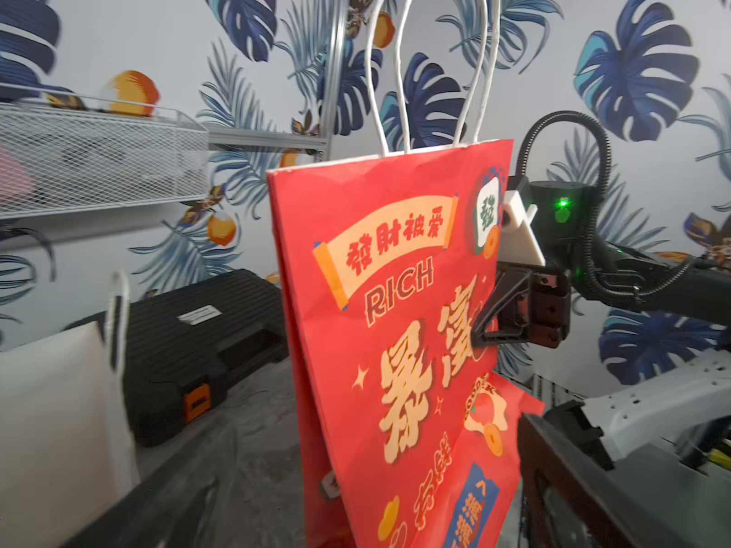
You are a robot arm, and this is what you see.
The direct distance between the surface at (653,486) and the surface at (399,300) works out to 0.718 meters.
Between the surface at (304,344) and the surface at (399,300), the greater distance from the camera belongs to the surface at (399,300).
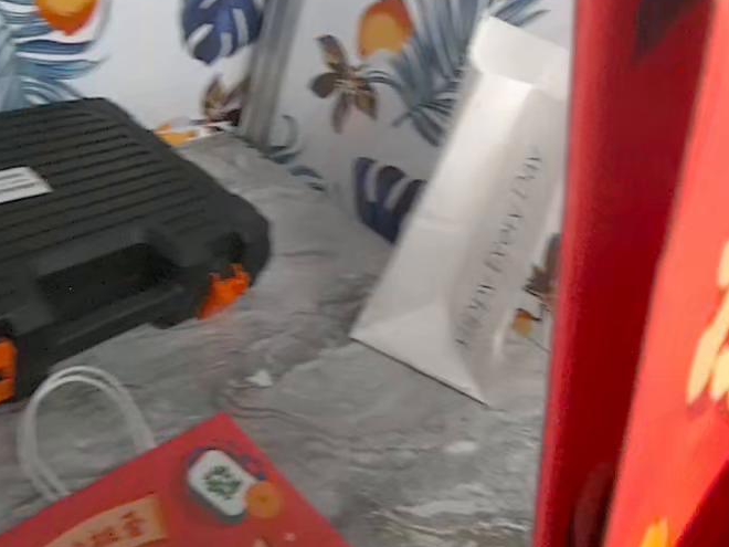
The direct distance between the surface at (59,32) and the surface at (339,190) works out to 0.421 meters.
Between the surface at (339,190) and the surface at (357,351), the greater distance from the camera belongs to the surface at (339,190).
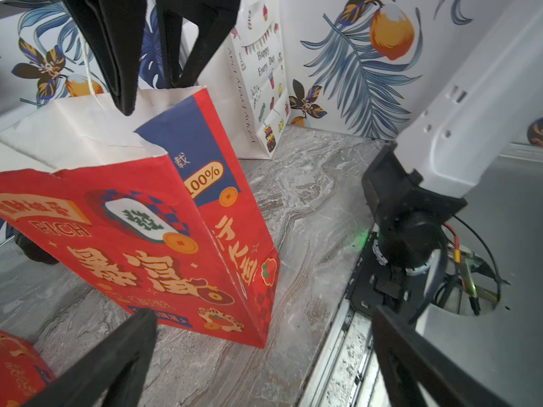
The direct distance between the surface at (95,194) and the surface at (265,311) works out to 0.219 meters.
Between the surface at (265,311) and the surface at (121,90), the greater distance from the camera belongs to the surface at (265,311).
